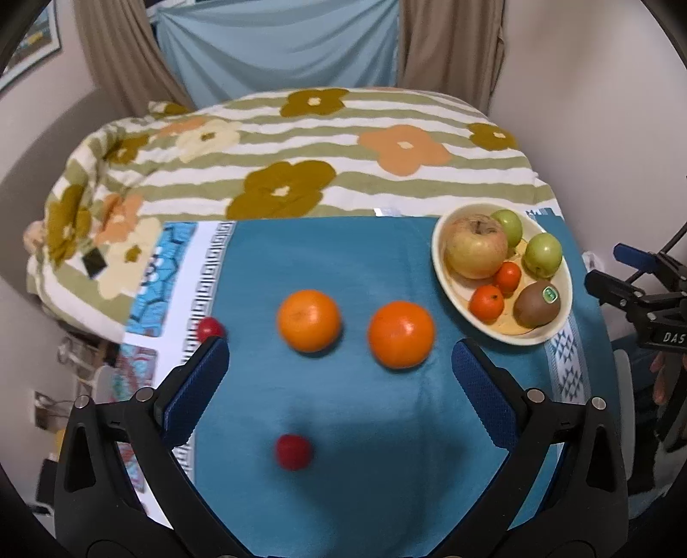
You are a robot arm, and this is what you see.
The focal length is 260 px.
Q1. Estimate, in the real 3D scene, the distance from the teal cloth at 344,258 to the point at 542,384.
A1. approximately 28.5 cm

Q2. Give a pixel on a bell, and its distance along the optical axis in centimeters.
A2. not in the image

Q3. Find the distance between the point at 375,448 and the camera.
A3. approximately 19.4 cm

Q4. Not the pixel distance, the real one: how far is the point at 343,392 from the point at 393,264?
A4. approximately 15.5 cm

